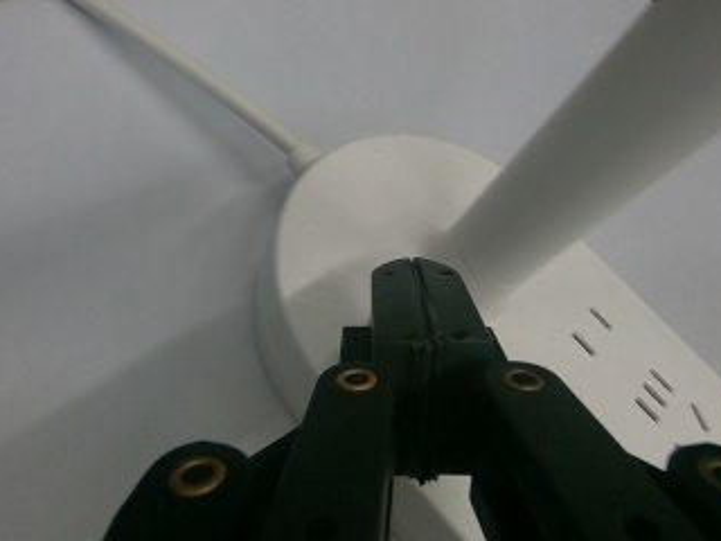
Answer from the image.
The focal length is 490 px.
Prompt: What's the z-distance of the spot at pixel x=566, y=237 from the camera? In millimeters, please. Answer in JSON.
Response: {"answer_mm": 99}

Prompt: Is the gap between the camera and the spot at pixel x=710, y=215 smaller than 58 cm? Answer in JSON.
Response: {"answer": true}

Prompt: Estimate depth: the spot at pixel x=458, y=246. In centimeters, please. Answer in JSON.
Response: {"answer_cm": 10.6}

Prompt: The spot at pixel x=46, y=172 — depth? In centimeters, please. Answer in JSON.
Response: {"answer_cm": 13.7}

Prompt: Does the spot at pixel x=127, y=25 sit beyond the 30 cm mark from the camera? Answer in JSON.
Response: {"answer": false}

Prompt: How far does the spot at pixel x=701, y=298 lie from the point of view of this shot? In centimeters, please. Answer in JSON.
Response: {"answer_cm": 21.3}

